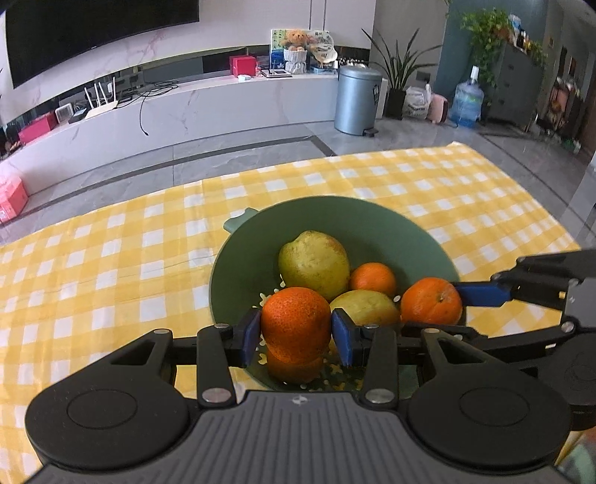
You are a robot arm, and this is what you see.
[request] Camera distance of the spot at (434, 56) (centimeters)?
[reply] About 171.6 centimetres
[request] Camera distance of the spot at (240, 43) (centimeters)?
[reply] About 130.8 centimetres
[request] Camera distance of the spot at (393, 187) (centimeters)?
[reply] About 42.9 centimetres
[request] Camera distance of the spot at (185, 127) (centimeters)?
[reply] About 134.8 centimetres
